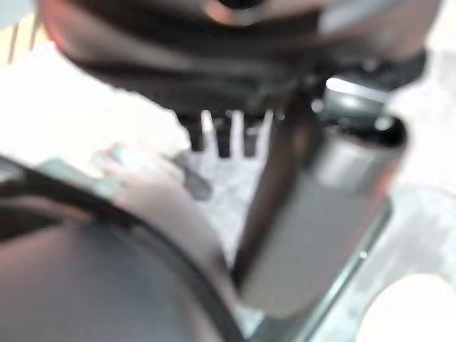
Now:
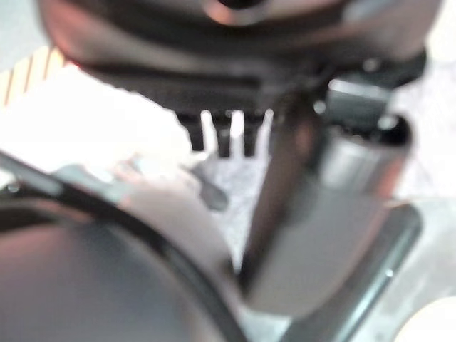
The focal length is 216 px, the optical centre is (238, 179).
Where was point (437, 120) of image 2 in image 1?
hidden
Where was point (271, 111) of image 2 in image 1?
on the gripper
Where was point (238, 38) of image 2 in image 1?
on the gripper
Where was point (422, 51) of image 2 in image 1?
on the gripper
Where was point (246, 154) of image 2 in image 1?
on the gripper
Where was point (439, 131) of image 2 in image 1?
hidden
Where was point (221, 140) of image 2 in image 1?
on the gripper
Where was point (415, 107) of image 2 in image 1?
hidden
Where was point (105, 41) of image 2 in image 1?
on the gripper
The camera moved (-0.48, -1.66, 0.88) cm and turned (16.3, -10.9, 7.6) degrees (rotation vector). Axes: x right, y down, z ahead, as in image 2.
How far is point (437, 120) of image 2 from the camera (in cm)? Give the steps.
Same point in image 1: hidden, so can't triangulate
Depth by eye ≈ 62.0 cm
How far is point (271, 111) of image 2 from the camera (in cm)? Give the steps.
Same point in image 1: it moves with the camera, so can't triangulate
Depth by eye ≈ 6.9 cm
